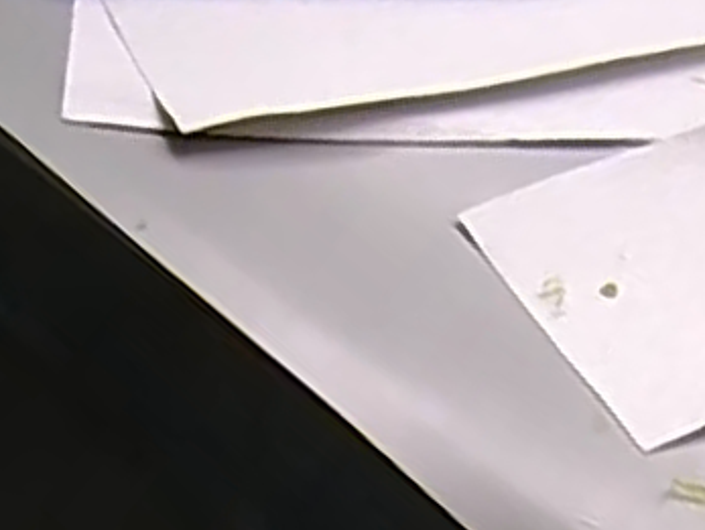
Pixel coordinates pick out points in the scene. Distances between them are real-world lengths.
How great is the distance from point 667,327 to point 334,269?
0.357 feet

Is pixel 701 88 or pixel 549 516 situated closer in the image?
pixel 549 516

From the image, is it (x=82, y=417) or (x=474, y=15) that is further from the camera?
(x=82, y=417)

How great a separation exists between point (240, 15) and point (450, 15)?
0.09 metres

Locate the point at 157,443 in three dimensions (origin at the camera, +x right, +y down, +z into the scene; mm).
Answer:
(-200, 183, 1365)

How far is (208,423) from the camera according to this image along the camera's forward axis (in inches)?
54.21

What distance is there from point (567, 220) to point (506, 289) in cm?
4.3

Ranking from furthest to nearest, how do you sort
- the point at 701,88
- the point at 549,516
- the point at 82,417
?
1. the point at 82,417
2. the point at 701,88
3. the point at 549,516

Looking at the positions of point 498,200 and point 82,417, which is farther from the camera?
point 82,417

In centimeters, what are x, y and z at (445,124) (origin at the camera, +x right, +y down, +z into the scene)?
(3.5, -5.2, 49.2)

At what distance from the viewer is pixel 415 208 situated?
461 mm

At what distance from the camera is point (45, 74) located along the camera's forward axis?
1.589 feet

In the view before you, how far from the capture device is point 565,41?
534 millimetres

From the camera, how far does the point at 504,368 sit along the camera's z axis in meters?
0.41

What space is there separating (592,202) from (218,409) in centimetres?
95.1

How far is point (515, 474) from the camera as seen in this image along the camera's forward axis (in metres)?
0.38

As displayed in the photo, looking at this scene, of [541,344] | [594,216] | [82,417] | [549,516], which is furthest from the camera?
[82,417]

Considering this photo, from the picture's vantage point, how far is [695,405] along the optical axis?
0.41 m

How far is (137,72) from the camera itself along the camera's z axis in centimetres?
49.7

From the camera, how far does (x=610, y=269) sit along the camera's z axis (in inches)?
17.62

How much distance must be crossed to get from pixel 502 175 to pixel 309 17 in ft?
0.38

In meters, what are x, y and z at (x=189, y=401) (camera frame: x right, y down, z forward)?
(-0.167, 0.140, 1.370)

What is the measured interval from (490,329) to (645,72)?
0.16 m
